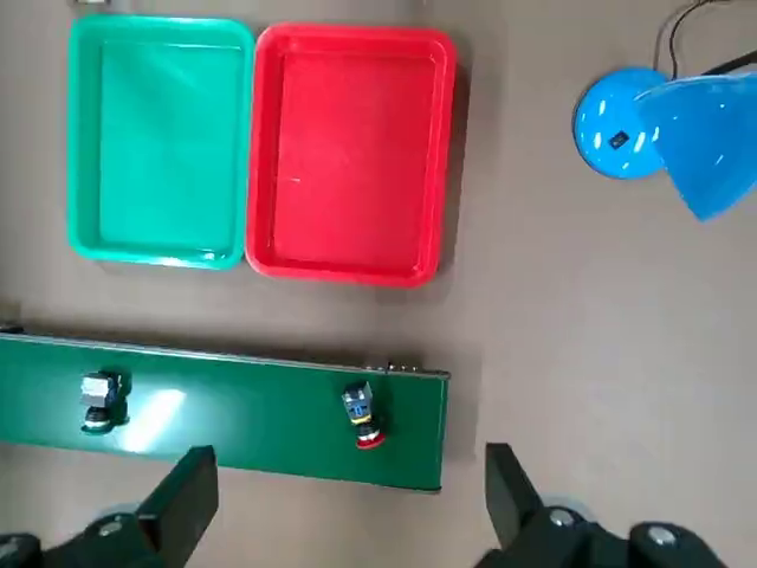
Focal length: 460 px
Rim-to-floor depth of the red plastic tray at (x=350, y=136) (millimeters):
28
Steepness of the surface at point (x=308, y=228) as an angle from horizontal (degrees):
0
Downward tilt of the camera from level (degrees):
83
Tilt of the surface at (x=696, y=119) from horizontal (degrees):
19
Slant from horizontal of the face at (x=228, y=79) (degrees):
1
